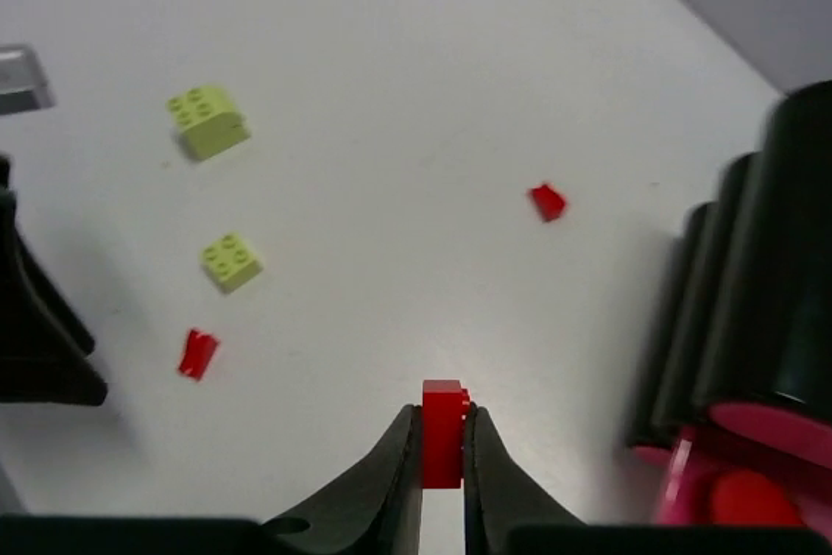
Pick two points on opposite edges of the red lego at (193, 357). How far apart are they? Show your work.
Physical size ≈ 3.4 cm
Opposite edges: (185, 375), (206, 333)
Size in the image = √((206 − 185)² + (375 − 333)²) = 47 px
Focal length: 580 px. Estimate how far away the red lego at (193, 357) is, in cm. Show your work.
Depth = focal length × physical size ÷ size in the image = 580 × 3.4 ÷ 47 = 42.0 cm
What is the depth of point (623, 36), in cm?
53.9
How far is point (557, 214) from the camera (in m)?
0.471
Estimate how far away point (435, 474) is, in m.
0.142
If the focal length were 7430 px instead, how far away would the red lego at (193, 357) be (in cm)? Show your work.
Depth = focal length × physical size ÷ size in the image = 7430 × 3.4 ÷ 47 = 537.5 cm
